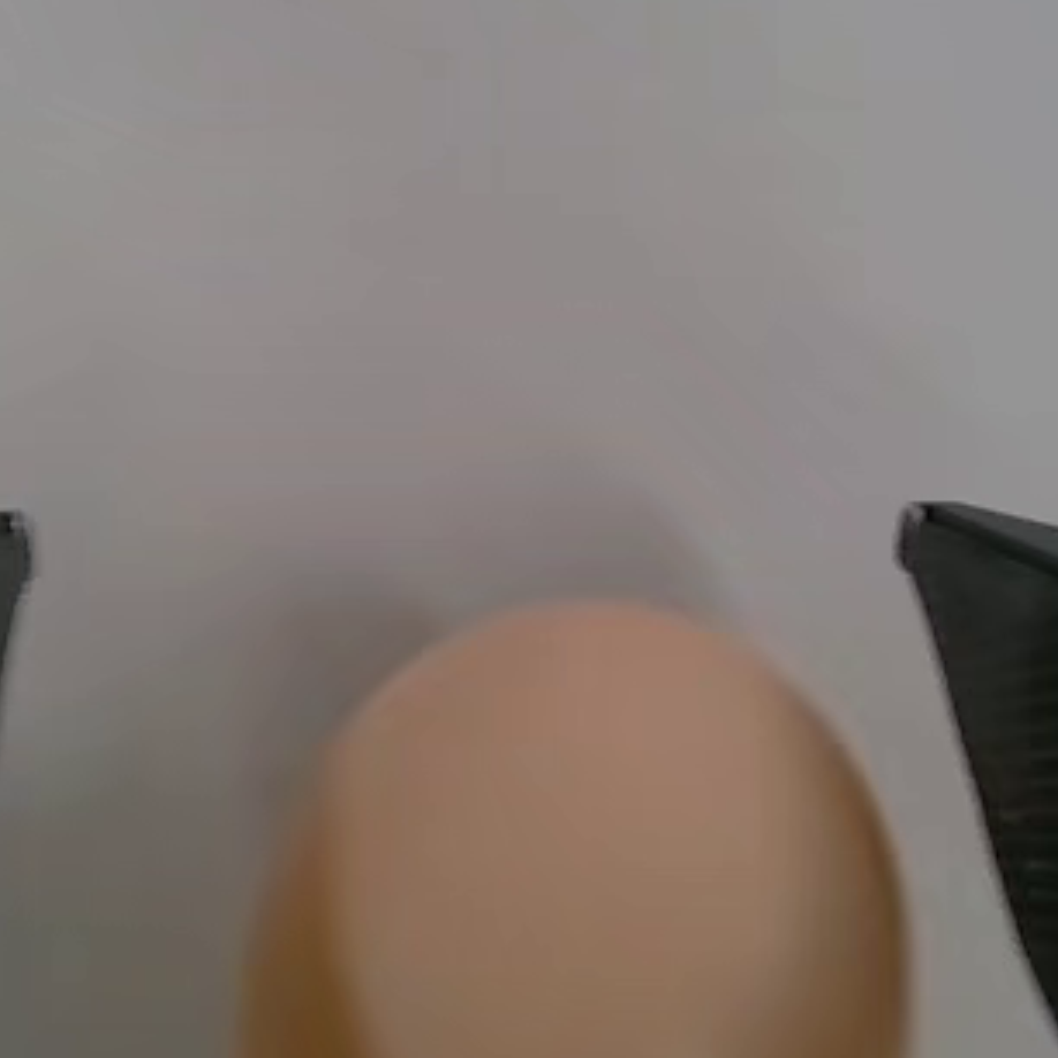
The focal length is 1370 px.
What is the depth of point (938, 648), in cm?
8.3
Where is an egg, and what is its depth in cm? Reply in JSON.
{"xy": [572, 1038], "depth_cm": 7.4}
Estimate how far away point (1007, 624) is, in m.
0.083
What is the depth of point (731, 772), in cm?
8.4
